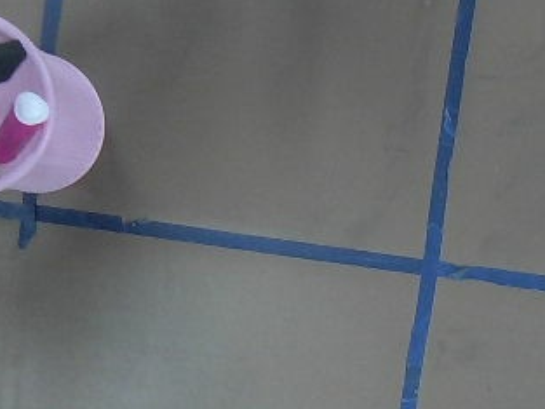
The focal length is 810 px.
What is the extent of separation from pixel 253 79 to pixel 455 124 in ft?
0.410

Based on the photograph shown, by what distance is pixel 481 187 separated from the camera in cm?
49.1

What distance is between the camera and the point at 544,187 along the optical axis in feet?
1.599

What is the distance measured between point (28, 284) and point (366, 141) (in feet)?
0.733

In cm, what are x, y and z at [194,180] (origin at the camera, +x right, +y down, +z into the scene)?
(-4.7, -1.4, 50.7)

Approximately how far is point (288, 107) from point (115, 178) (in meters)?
0.113

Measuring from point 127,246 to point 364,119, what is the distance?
164 millimetres

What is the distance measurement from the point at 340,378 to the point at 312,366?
0.062 ft

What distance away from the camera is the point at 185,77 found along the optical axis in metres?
0.507

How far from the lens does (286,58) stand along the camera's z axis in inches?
19.76

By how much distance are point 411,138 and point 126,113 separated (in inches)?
6.78

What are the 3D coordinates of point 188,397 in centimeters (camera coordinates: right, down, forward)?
(-5.2, 12.0, 50.7)

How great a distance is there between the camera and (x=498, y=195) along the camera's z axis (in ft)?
1.607

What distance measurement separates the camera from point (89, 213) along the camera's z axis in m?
0.513

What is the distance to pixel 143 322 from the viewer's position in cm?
50.9

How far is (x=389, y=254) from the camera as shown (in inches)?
19.52

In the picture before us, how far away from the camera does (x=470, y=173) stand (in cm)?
49.1

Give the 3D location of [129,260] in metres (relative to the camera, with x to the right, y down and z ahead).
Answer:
(-0.086, 0.035, 0.510)
